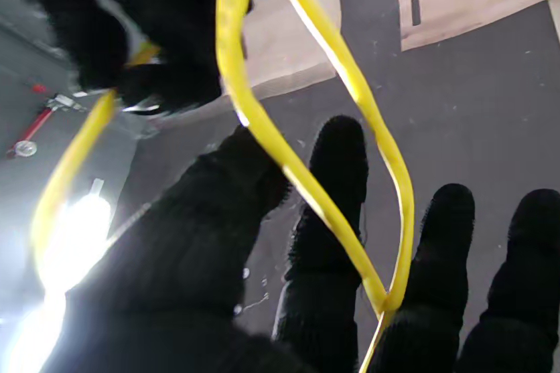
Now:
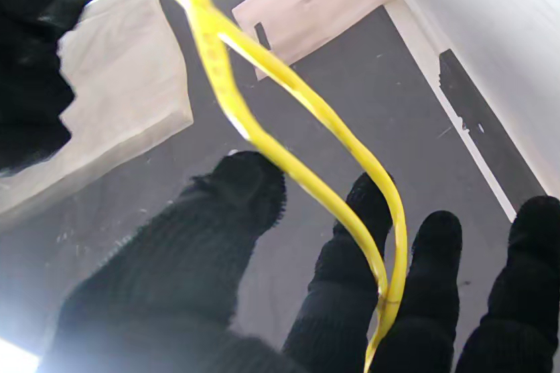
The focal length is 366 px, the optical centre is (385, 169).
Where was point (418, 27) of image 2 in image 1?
out of view
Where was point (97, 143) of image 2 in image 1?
[254, 74]
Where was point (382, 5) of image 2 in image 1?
[546, 0]
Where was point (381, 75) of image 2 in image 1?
[525, 72]
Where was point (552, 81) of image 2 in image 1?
out of view
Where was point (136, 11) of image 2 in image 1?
out of view
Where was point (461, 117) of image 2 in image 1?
out of view
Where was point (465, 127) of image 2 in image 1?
out of view
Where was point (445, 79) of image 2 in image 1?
out of view
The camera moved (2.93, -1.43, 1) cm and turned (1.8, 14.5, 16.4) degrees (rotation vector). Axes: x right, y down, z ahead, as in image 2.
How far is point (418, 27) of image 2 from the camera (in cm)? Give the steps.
Same point in image 1: out of view, so can't triangulate
Depth by eye ≈ 64.5 cm
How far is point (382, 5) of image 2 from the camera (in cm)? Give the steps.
Same point in image 1: (546, 0)
Lens distortion: small
Corrected for the turn = (546, 0) rotated by (-1.8, -14.5, -16.4) degrees = (397, 0)
Parallax in x = 397 − 382 = 15 px
Pixels from centre = 397 − 385 = 12 px
Depth = (focal length × move right − pixels from centre × move ahead) / parallax = (366 × 2.93 − 12 × 1) / 15 = (1072.38 − 12) / 15 = 1060.38 / 15 = 70.7 cm
